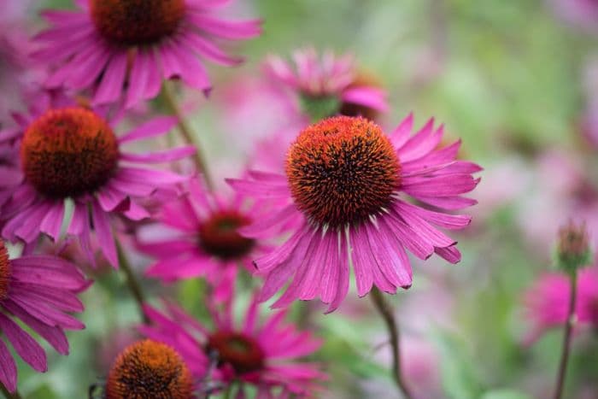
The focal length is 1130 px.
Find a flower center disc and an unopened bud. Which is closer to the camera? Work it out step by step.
Flower center disc: at (342, 171), depth: about 36.6 cm
Unopened bud: at (573, 247), depth: about 40.7 cm
Compare the depths: 36.6 < 40.7
Closer to the camera: flower center disc
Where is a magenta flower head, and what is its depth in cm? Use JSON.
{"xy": [359, 208], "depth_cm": 36.7}
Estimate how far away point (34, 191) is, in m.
0.398
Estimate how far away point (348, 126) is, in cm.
36.9
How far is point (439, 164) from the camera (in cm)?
37.6
